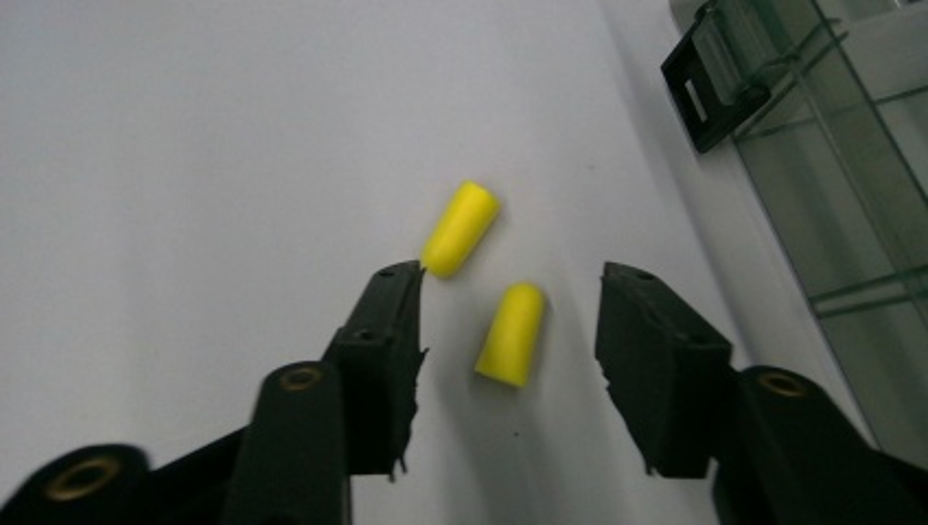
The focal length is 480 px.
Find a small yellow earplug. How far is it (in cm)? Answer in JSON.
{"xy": [504, 364], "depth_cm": 10.9}
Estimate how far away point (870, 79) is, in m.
0.11
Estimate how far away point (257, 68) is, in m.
0.15
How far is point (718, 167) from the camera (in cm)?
12.8
